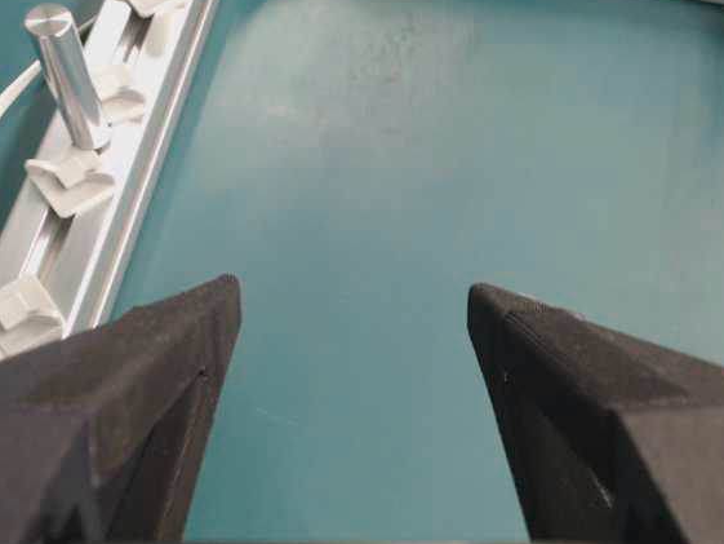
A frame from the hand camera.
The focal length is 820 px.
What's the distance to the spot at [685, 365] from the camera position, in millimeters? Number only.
108

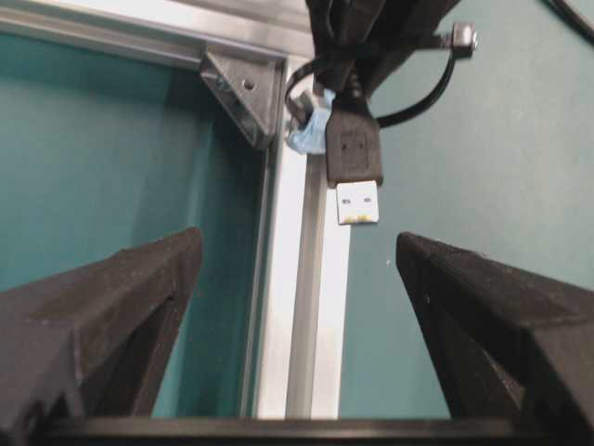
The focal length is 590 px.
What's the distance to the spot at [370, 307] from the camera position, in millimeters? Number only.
238

